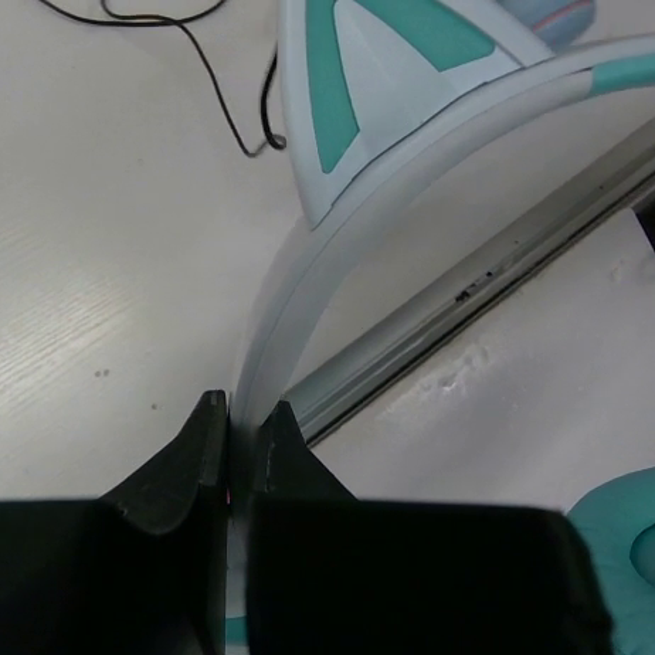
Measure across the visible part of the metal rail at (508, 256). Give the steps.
Physical size ≈ 4.2 cm
Edges: (494, 237), (525, 279)
Size in pixels = √((525 - 494)² + (279 - 237)²) = 52 px
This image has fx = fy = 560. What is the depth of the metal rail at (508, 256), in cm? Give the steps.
Distance from the camera = focal length × physical size / size in pixels = 560 × 4.2 / 52 = 45.2 cm
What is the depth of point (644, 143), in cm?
46.5
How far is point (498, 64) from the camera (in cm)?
10.0
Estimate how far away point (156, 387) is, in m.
0.372
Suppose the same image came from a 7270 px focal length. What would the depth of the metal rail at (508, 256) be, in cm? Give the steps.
Distance from the camera = focal length × physical size / size in pixels = 7270 × 4.2 / 52 = 587.2 cm
